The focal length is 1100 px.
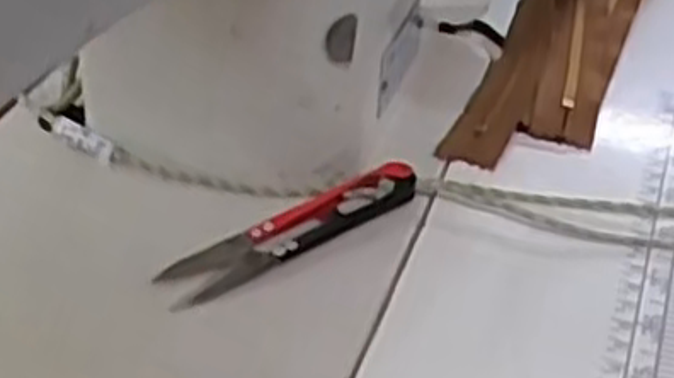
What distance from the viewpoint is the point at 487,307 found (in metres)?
0.38

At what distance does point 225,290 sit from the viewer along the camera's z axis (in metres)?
0.38

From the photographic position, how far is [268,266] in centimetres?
38.3

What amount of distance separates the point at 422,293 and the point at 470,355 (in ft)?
0.10

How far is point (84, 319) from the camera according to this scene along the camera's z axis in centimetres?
37.0

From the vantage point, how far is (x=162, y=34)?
37.9cm

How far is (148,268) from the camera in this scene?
0.39 meters

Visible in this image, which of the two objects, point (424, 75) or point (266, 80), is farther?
point (424, 75)

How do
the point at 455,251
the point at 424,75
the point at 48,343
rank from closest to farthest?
1. the point at 48,343
2. the point at 455,251
3. the point at 424,75

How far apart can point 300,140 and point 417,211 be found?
0.05 m

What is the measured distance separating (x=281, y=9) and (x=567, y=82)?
0.519ft

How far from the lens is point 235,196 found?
41.7cm

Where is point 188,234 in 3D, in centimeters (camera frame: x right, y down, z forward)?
(-5.6, 1.7, 41.1)

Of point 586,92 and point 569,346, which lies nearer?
point 569,346

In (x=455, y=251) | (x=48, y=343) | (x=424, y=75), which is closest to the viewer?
(x=48, y=343)

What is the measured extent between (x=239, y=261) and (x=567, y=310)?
4.51 inches

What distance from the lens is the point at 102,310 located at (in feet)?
1.22

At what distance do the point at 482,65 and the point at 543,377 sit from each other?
18.6cm

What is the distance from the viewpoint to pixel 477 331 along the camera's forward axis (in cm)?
37.0

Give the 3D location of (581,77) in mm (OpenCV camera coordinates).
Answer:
(107, -49, 479)

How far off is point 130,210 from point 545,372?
0.536ft

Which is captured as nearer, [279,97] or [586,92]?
[279,97]

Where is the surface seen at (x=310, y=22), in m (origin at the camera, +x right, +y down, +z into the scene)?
(-0.009, -0.057, 0.377)
